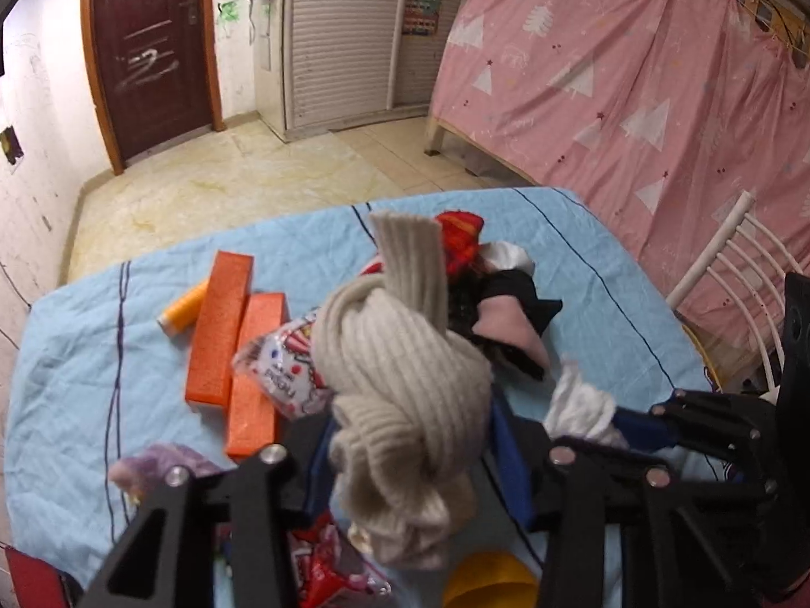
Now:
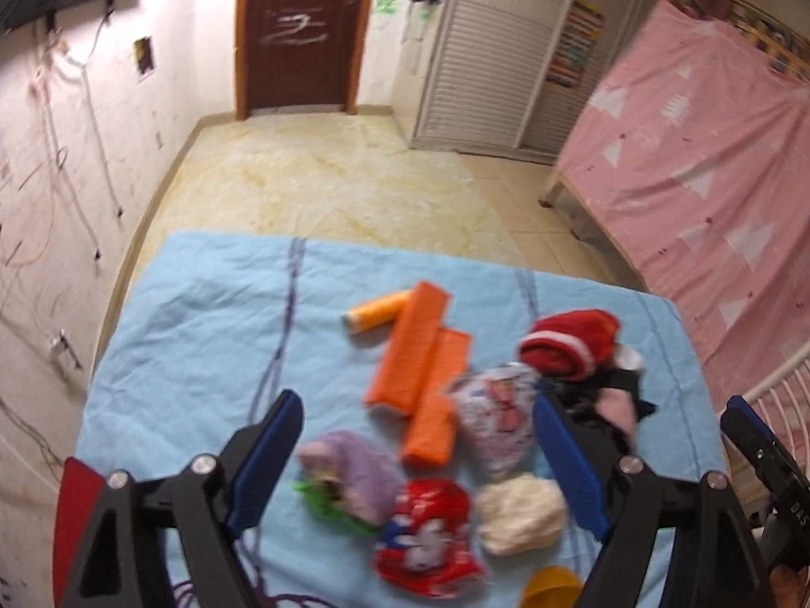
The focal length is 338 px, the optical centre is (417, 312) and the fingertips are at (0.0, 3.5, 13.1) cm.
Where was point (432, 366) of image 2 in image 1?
[238, 343]
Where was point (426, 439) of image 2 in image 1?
[240, 432]
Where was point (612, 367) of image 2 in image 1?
[486, 273]
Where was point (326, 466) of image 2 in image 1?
[128, 488]
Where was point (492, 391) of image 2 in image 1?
[289, 345]
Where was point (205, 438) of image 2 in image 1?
[81, 492]
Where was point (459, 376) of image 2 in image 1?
[255, 342]
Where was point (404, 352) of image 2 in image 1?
[204, 338]
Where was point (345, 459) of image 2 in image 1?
[148, 478]
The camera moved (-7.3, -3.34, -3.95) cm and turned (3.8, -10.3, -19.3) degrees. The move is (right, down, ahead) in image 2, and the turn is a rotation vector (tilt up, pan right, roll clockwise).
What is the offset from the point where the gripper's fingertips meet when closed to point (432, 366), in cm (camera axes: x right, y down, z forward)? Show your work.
Same point in image 1: (238, 343)
Lens distortion: too large to triangulate
Estimated depth ≈ 20.9 cm
Right of the camera = (x - centre x) * depth / focal length = (432 - 417) * 20.9 / 338 = 0.9 cm
Down from the camera = (y - centre y) * depth / focal length = (366 - 312) * 20.9 / 338 = 3.3 cm
From the fingertips = (right, down, depth) - fingertips = (0.9, 3.3, 20.9) - (0.0, 3.5, 13.1) = (0.9, -0.2, 7.8) cm
Is that point where the fingertips would close? no
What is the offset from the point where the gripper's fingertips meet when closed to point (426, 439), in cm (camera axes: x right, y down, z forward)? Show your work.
Same point in image 1: (240, 432)
Lens distortion: too large to triangulate
Estimated depth ≈ 17.9 cm
Right of the camera ≈ 0.5 cm
Down from the camera ≈ 7.1 cm
From the fingertips = (right, down, depth) - fingertips = (0.5, 7.1, 17.9) - (0.0, 3.5, 13.1) = (0.5, 3.6, 4.8) cm
Is that point where the fingertips would close? no
